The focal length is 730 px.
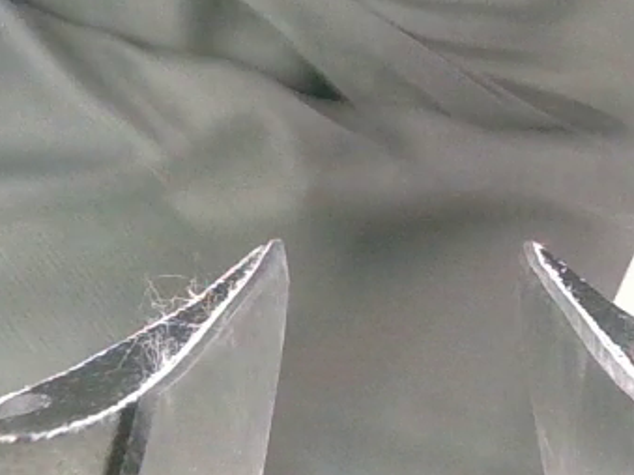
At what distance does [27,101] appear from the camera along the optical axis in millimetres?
182

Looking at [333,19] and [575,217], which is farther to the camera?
[575,217]

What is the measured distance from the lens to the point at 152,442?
76 mm

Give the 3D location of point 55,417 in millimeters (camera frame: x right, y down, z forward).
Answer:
(-24, 17, 74)

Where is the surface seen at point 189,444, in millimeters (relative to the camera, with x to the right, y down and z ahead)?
(-14, 24, 89)

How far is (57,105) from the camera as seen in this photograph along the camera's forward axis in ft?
0.602

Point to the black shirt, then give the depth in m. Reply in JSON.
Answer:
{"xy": [96, 86], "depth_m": 0.184}

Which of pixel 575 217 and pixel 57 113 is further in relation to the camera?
pixel 575 217

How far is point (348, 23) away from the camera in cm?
18.9

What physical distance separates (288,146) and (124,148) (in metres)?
0.041

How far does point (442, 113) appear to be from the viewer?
19.7 cm

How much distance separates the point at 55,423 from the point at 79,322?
12.9cm

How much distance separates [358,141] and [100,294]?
76 millimetres

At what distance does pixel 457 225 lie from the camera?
8.03 inches

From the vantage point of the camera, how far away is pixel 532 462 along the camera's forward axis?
8.76 inches

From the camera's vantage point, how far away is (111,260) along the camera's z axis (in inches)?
7.59

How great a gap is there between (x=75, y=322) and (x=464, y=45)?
124 millimetres
